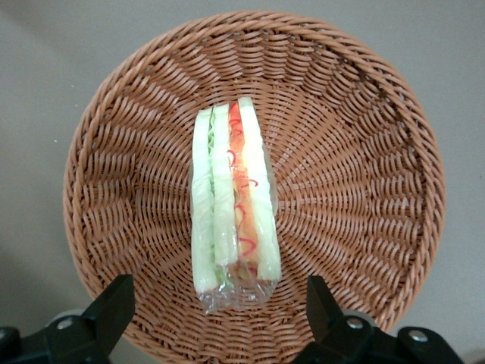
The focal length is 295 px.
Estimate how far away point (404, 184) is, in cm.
23.8
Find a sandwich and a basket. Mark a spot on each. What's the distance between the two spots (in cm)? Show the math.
Sandwich: pixel (235, 205), depth ≈ 17.2 cm
Basket: pixel (356, 167), depth ≈ 26.3 cm
Offset across the image ≈ 10.9 cm
Depth offset = 26.3 - 17.2 = 9.1 cm
Straight-line distance = √(offset across the image² + depth offset²) = √(10.9² + 9.1²) = 14.2 cm
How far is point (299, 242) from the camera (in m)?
0.272
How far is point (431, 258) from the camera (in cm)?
22.7
